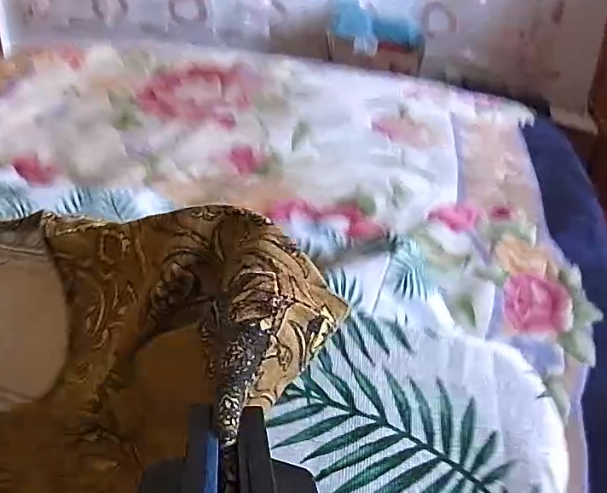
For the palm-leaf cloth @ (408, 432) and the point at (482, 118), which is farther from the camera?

the point at (482, 118)

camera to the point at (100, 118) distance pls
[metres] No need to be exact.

approx. 0.98 m

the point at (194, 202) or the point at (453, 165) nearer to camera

the point at (194, 202)

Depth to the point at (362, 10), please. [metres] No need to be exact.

approx. 1.73 m

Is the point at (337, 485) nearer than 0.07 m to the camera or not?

no

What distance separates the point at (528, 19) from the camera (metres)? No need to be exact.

approx. 1.65 m

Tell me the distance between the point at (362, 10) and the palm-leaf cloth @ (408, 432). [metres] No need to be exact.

approx. 1.79 m

